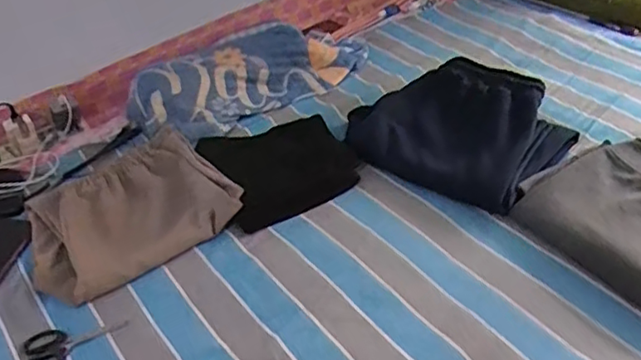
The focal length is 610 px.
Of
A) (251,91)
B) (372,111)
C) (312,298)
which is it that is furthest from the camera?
(251,91)

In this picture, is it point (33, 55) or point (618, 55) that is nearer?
point (33, 55)

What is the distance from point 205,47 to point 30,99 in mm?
339

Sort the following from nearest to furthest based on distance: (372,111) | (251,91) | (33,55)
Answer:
(33,55)
(372,111)
(251,91)

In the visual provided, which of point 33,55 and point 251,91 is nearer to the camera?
point 33,55

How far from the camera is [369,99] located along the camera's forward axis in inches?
46.02

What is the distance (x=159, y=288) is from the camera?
83.6 cm

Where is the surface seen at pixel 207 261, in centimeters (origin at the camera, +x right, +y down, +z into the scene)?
(-15.4, 11.2, 84.0)

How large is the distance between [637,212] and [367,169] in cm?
38.8

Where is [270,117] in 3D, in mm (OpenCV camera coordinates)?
(-90, -113, 1103)

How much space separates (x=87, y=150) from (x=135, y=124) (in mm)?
95

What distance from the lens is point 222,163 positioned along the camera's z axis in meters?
0.99

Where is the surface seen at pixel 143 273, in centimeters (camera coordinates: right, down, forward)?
(-24.7, 13.0, 85.6)

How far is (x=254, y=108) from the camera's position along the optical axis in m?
1.17

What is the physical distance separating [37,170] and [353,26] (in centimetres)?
73.7

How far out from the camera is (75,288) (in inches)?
32.22

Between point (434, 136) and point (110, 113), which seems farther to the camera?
point (110, 113)

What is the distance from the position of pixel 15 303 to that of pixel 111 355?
0.628ft

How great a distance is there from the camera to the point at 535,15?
53.93 inches

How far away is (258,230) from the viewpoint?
2.959 feet

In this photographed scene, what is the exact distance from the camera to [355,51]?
1.29 m

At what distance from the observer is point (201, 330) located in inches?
29.80

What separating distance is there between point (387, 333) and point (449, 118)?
1.240 feet
